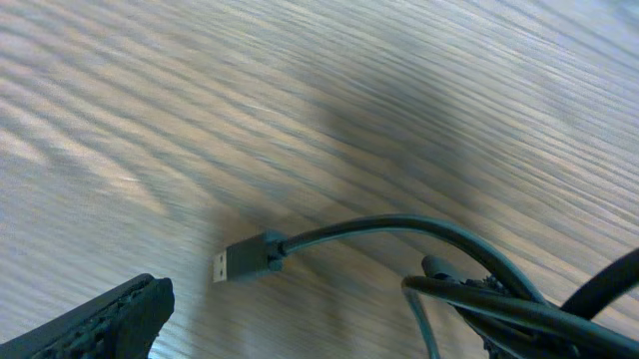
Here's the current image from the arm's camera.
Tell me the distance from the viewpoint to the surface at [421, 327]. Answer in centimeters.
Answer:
about 14.9cm
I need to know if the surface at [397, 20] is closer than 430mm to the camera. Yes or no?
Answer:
yes
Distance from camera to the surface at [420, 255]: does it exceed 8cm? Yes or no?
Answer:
yes
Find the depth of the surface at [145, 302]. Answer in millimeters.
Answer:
about 84mm
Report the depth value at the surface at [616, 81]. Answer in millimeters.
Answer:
about 205mm
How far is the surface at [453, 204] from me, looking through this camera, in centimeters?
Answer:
about 16.8cm
